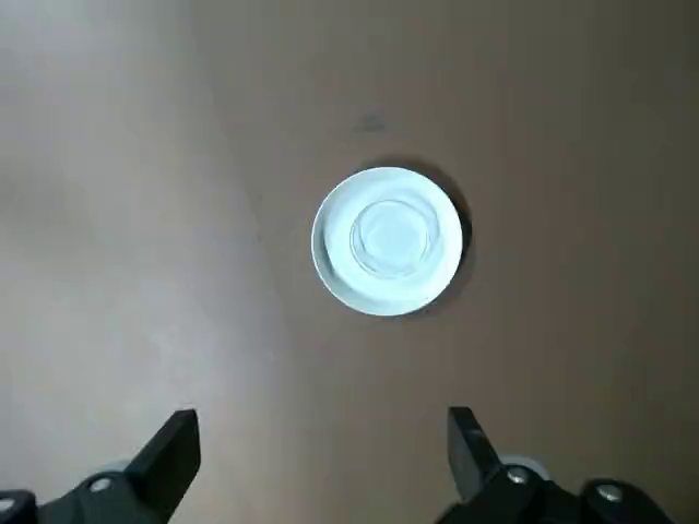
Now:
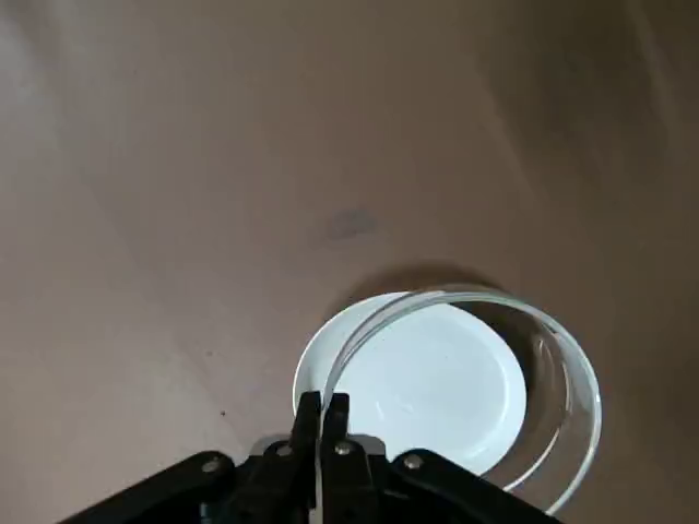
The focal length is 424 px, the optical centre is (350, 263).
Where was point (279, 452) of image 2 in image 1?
on the gripper
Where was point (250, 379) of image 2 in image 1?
[285, 217]
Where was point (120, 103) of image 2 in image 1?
[246, 18]
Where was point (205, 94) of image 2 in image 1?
[302, 25]
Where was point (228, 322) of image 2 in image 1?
[280, 175]
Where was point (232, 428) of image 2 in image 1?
[264, 250]
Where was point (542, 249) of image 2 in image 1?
[482, 163]
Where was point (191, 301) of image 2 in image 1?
[259, 157]
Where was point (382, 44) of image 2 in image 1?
[415, 20]
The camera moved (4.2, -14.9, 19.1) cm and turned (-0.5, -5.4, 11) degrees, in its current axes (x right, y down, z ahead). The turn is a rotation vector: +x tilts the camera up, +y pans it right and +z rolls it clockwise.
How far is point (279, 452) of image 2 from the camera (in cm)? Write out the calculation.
Match in image 1: it moves with the camera, so can't triangulate
Depth by eye ≈ 10.7 cm
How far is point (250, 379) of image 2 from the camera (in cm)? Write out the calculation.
Match in image 1: (285, 217)
Lens distortion: small
With the camera's turn undone = (285, 217) rotated by (0.5, 5.4, -11) degrees = (317, 223)
Shift in y = 223 − 379 = -156 px
Pixels from centre = 223 − 263 = -40 px
Depth = (focal length × move down − pixels from centre × move ahead) / shift = (424 × (-14.9) − (-40) × 19.1) / (-156) = (-6317.6 − (-764)) / (-156) = -5553.6 / (-156) = 35.6 cm
